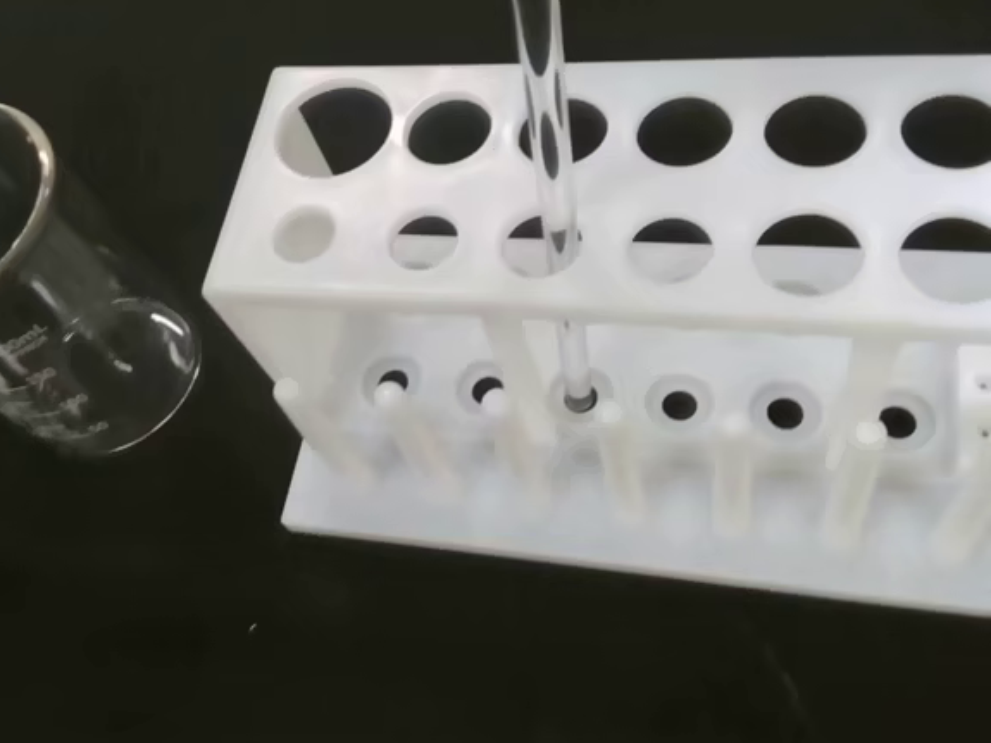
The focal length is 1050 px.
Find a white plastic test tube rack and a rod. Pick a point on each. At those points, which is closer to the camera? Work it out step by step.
White plastic test tube rack: at (786, 433), depth ≈ 29.0 cm
Rod: at (548, 93), depth ≈ 19.5 cm
Comparison: 19.5 < 29.0
Closer to the camera: rod
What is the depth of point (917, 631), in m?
0.265
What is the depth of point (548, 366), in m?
0.292
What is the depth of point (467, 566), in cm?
29.8
